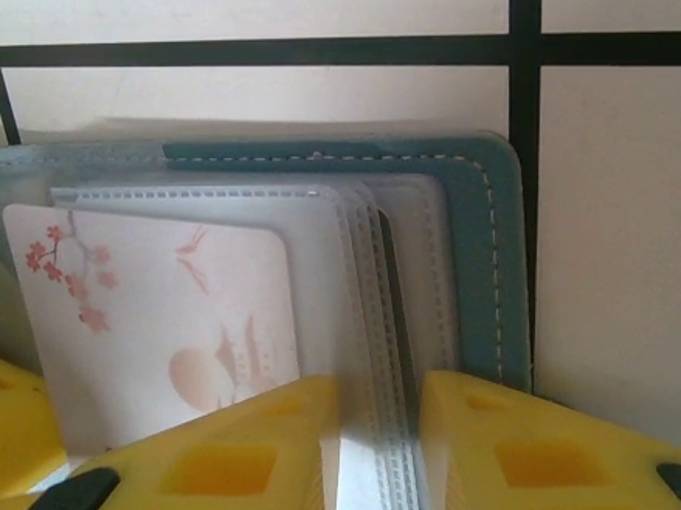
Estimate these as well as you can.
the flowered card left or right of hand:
left
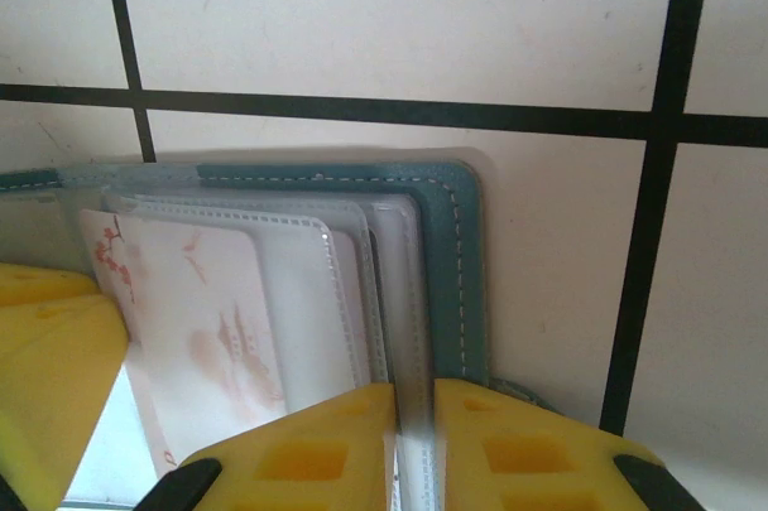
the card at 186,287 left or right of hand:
left
